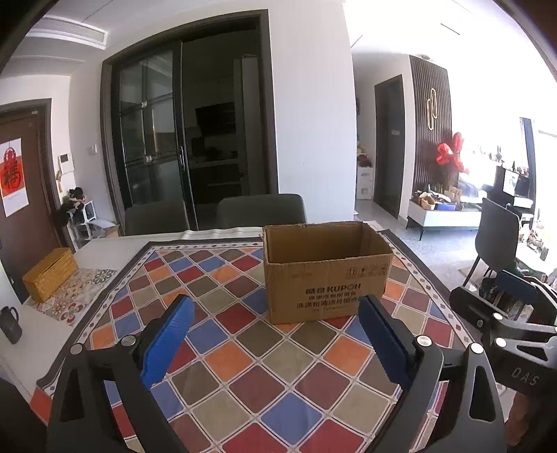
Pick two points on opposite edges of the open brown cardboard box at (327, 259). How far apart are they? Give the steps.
True size: about 20.4 cm
Opposite edges: (325, 222), (331, 319)
Apparent size = sqrt((331 - 325)^2 + (319 - 222)^2) = 97 px
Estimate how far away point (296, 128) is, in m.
1.342
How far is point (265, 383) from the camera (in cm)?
28.2
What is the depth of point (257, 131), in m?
1.491
